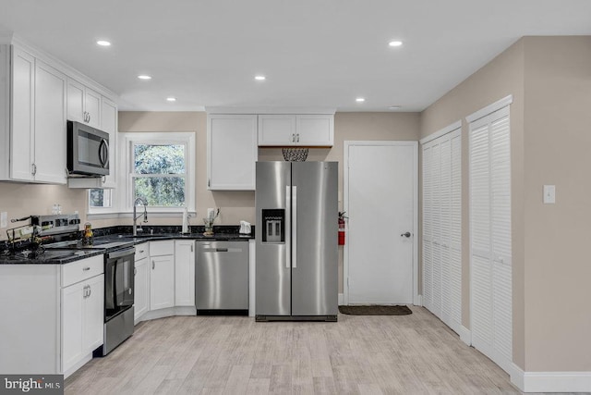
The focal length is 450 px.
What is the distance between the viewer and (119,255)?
4.01m

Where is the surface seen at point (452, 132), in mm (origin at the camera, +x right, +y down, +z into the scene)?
(1594, -654, 4559)

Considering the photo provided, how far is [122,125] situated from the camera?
5.73m

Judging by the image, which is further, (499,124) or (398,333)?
(398,333)

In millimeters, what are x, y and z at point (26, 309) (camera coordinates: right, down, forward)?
(-1806, 750, 3021)

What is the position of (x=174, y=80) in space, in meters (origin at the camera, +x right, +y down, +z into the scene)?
(-1.16, -1.12, 4.35)

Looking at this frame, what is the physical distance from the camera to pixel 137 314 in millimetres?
4613

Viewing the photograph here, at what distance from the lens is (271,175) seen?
5023 millimetres

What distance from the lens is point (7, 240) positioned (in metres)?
3.45

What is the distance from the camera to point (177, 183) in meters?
5.81

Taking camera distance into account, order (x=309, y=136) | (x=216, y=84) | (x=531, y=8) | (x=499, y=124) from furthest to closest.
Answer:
1. (x=309, y=136)
2. (x=216, y=84)
3. (x=499, y=124)
4. (x=531, y=8)

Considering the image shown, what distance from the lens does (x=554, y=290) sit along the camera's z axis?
3.08 meters

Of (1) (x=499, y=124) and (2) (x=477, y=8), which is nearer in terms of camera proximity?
(2) (x=477, y=8)

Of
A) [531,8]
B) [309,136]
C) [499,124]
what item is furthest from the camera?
[309,136]

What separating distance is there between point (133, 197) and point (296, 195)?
2227 millimetres

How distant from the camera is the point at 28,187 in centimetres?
378

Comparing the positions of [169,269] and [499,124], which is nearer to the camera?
[499,124]

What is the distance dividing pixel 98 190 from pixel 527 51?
4547 millimetres

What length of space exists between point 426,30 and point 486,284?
2099mm

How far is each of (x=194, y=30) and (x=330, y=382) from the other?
2651 millimetres

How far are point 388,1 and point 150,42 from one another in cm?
174

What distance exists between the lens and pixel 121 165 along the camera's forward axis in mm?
5762

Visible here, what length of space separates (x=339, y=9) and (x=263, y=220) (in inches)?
109
